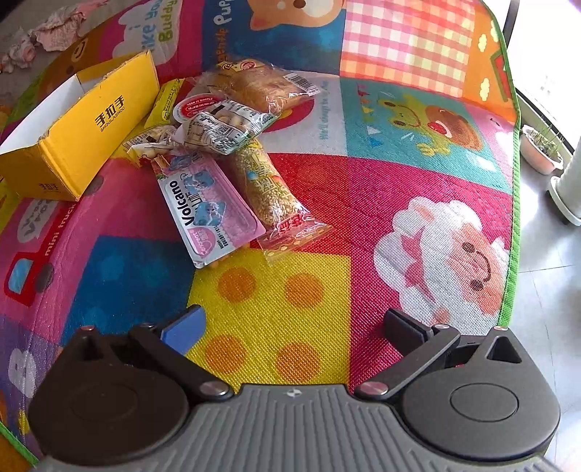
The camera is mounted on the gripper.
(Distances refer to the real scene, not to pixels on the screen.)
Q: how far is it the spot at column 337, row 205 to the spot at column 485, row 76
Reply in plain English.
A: The straight-line distance between the spot at column 337, row 205 and the spot at column 485, row 76 is 0.403 meters.
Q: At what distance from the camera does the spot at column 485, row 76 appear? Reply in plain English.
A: The estimated depth of the spot at column 485, row 76 from the camera is 0.307 meters.
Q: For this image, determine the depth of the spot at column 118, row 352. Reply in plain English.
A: From the lens, the spot at column 118, row 352 is about 0.074 meters away.
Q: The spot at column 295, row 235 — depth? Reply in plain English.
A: Along the camera's viewing axis, the spot at column 295, row 235 is 0.183 meters out.
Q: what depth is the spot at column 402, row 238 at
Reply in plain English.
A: The scene depth at the spot at column 402, row 238 is 0.190 meters.
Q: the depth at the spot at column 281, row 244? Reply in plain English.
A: The spot at column 281, row 244 lies at roughly 0.181 meters from the camera.
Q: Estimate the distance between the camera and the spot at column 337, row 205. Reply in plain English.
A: The distance from the camera to the spot at column 337, row 205 is 0.207 meters.
